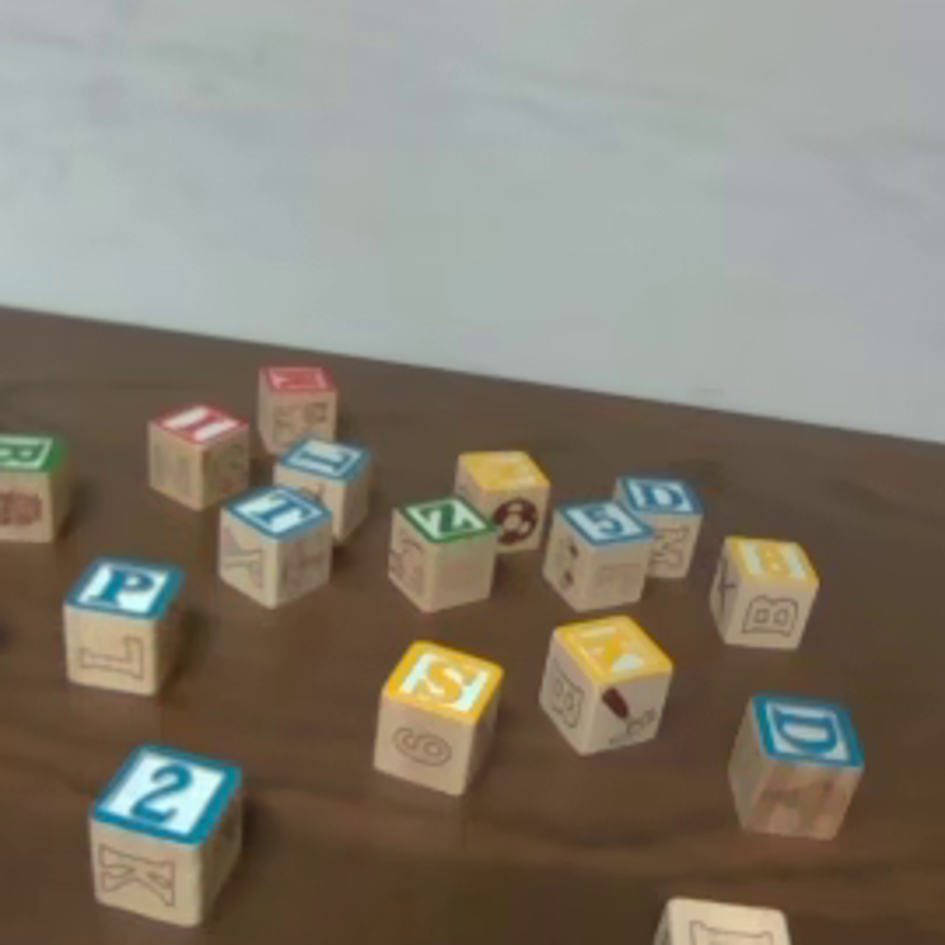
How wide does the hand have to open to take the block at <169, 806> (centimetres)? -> Probably around 3.9 centimetres.
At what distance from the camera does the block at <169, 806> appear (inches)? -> 11.2 inches or so.
